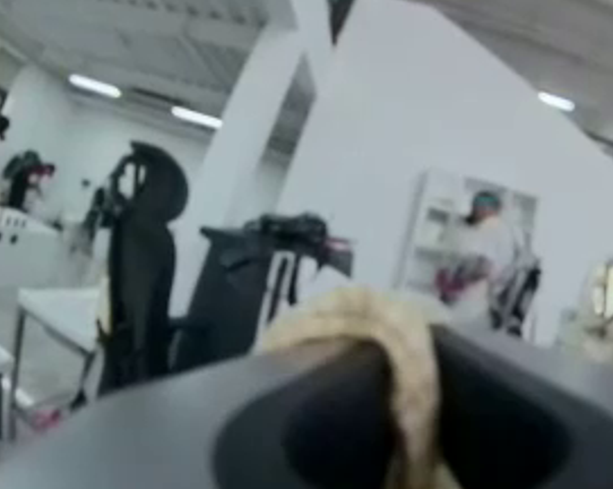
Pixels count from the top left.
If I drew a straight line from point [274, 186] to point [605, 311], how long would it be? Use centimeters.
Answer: about 413.1 cm
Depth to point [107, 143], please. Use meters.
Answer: about 5.225 m
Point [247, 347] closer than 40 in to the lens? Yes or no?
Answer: no
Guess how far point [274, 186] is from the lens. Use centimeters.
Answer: about 472.1 cm
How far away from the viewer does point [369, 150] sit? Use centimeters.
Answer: about 281.4 cm
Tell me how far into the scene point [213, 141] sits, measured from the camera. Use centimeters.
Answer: about 201.9 cm
